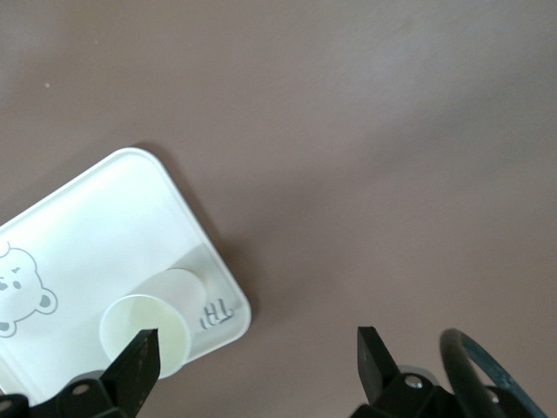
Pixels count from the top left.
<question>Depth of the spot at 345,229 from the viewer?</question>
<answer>Roughly 324 mm.</answer>
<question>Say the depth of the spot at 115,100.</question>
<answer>Depth: 316 mm.</answer>
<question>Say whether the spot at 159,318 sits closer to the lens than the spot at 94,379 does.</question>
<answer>No</answer>
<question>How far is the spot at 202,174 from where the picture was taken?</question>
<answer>Roughly 324 mm.</answer>
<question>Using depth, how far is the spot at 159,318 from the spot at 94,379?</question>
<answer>Straight line: 168 mm.</answer>
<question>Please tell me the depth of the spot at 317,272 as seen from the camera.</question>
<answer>Roughly 335 mm from the viewpoint.</answer>
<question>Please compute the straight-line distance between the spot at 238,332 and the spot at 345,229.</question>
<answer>Straight line: 153 mm.</answer>
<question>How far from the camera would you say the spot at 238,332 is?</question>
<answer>The spot at 238,332 sits about 347 mm away.</answer>
